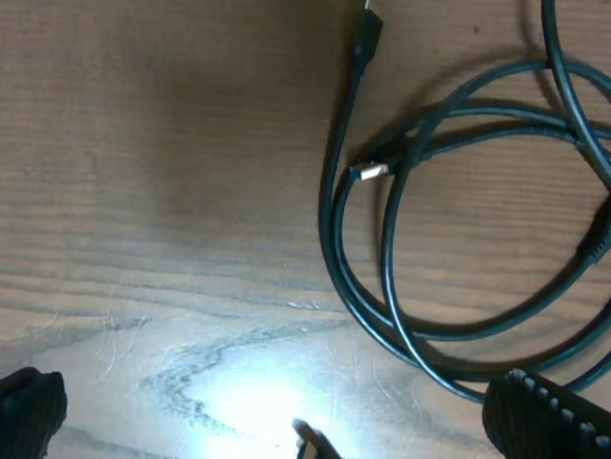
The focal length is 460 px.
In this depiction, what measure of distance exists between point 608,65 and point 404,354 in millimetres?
184

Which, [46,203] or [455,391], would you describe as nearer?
[46,203]

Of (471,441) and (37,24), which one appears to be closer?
(37,24)

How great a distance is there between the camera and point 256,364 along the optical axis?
0.230 m

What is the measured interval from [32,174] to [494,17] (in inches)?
9.56

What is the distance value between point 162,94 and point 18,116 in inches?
2.75

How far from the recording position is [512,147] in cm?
24.0

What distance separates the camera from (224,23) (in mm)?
220

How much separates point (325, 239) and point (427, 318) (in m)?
0.068

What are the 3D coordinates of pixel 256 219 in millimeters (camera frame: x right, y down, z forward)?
(-25, -5, 226)

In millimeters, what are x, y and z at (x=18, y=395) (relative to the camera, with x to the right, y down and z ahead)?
(-52, 30, 78)

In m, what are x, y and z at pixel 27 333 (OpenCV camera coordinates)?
(-0.138, 0.052, 0.215)

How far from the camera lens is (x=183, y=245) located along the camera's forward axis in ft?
0.729

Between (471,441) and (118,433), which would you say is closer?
(118,433)

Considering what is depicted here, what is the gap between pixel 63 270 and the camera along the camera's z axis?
21.6cm

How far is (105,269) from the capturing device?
0.218 metres

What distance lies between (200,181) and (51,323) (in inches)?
4.04

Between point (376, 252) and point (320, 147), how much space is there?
60 mm

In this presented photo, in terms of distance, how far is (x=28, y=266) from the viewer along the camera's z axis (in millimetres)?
214

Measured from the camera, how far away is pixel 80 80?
8.38 inches

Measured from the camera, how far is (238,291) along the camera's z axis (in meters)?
0.227
